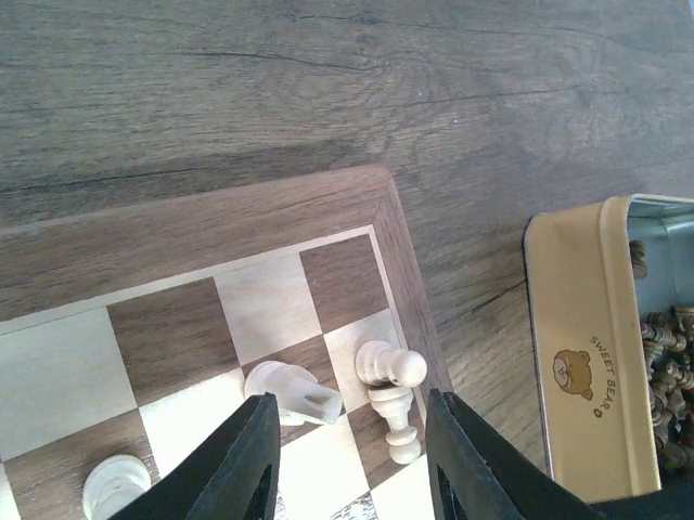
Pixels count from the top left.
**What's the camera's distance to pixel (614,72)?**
337 millimeters

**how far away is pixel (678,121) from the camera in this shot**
391 millimeters

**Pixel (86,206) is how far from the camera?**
138 millimeters

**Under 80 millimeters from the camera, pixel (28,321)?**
nope

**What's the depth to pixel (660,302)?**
329 millimeters

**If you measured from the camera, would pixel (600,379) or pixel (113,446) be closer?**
pixel (113,446)

